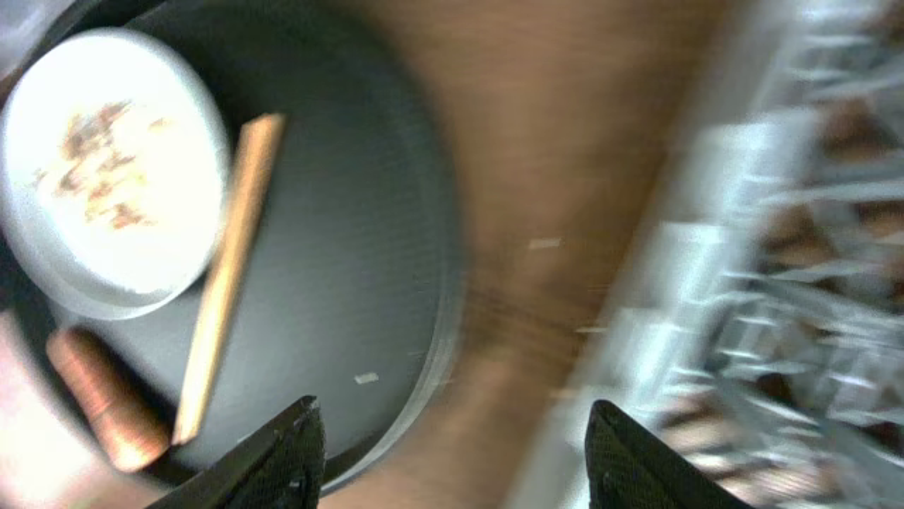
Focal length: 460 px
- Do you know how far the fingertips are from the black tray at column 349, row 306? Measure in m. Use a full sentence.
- Right now, the black tray at column 349, row 306 is 0.214 m from the gripper tips.
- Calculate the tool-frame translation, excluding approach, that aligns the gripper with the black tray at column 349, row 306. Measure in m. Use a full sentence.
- To line the gripper up with the black tray at column 349, row 306 in its own frame, it should move 0.065 m left and 0.084 m down.
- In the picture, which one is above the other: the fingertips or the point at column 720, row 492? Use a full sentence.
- The fingertips appear above the point at column 720, row 492 in the picture.
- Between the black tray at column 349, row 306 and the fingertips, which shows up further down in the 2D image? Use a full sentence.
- In the 2D image, the fingertips appear further down.
